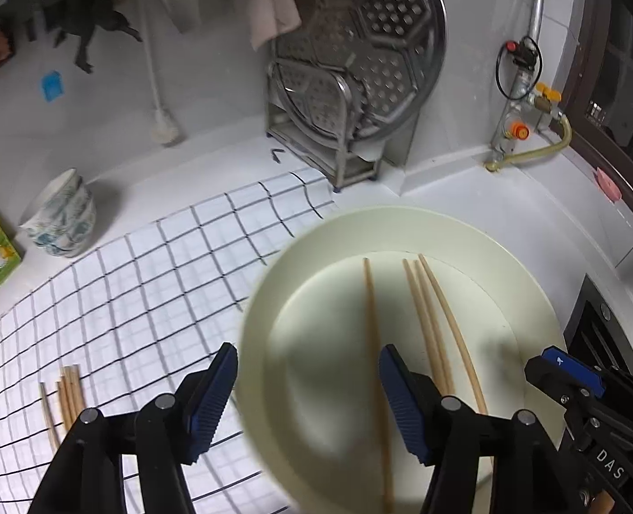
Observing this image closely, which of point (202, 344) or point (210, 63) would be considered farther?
point (210, 63)

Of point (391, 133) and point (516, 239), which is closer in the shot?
point (391, 133)

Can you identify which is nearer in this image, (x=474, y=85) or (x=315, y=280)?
(x=315, y=280)

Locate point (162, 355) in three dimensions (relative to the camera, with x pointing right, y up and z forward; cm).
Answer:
(-15.1, -9.4, 22.8)

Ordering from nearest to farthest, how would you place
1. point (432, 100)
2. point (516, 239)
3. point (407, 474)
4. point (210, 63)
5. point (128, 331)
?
point (407, 474) < point (128, 331) < point (432, 100) < point (210, 63) < point (516, 239)

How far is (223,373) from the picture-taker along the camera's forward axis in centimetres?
9.2

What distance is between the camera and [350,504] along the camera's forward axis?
0.462 feet

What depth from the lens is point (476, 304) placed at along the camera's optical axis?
0.851 ft

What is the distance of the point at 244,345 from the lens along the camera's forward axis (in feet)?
0.56

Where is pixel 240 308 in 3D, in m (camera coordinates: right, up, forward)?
(-0.076, -0.051, 0.269)

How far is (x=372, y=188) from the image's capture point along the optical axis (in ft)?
1.33

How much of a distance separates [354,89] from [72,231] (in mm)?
403

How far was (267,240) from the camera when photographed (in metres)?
0.33

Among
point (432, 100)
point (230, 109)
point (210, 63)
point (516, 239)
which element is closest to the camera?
point (432, 100)

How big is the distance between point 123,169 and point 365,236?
0.41 metres

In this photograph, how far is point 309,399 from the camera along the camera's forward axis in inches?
7.73

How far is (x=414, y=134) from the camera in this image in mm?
339

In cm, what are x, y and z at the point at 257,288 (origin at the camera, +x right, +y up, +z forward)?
(-4.1, -2.2, 19.0)

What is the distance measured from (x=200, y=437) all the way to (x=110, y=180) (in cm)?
47.6

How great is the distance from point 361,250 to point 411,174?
18.0cm

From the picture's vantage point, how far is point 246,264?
302mm

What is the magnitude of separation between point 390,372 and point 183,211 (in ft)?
1.02

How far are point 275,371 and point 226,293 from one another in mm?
108
